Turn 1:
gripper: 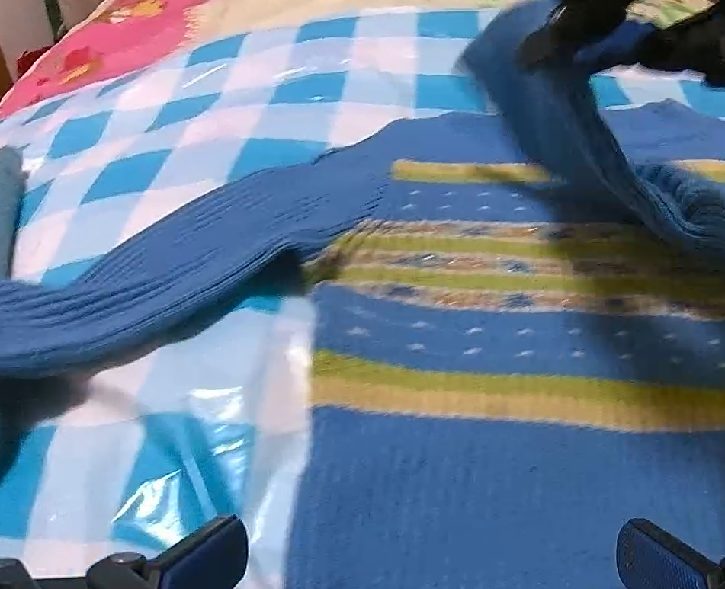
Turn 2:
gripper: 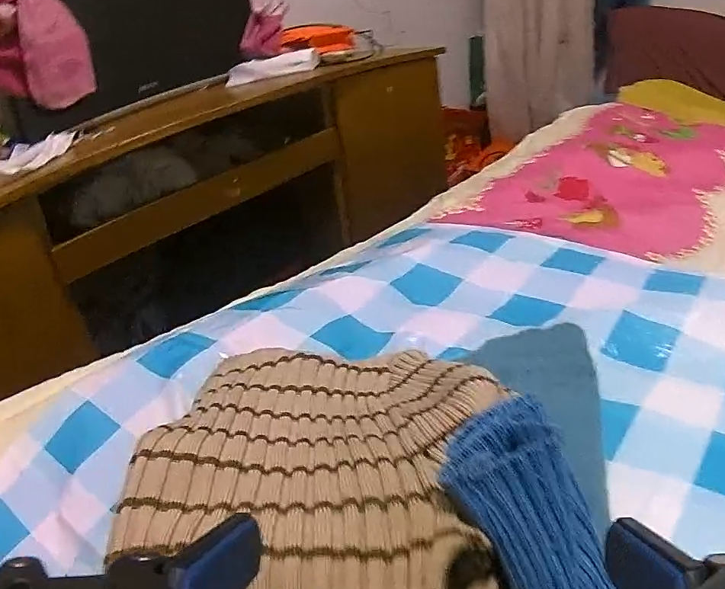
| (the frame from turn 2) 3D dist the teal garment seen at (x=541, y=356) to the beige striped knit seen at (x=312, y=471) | 200 mm |
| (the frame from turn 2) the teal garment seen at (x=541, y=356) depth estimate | 377 mm |
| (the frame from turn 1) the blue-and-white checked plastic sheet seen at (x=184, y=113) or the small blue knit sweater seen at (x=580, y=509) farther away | the blue-and-white checked plastic sheet |
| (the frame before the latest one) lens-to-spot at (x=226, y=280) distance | 250 mm |
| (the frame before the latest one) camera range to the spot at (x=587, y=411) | 201 mm |
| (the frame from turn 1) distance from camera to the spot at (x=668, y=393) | 202 mm |
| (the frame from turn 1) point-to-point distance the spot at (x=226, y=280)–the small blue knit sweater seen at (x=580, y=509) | 175 mm |
